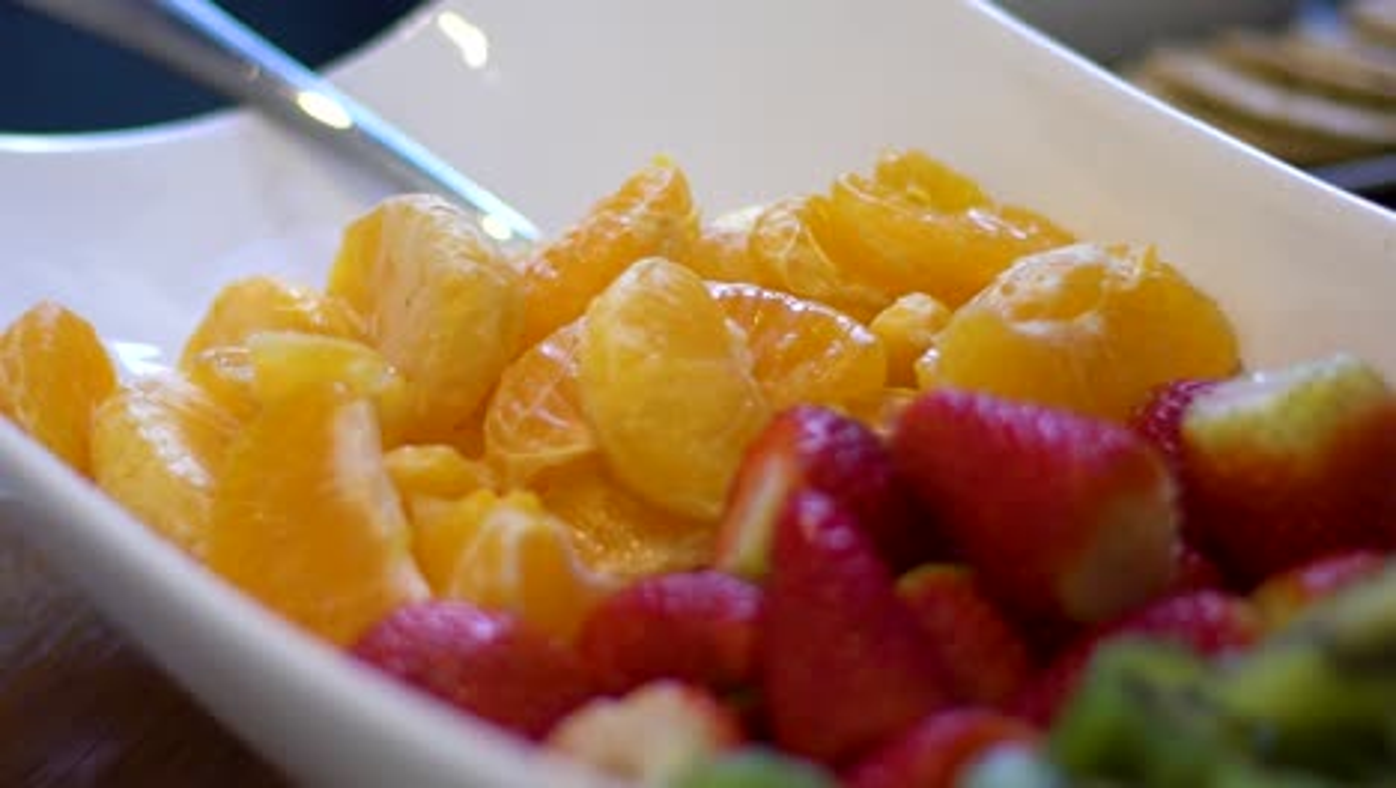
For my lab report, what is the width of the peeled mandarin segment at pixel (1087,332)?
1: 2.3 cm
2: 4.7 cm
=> 1
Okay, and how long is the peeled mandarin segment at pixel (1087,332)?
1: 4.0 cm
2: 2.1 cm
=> 1
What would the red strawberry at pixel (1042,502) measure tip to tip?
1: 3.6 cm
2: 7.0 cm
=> 1
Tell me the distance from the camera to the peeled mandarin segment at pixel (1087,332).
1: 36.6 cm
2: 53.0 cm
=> 1
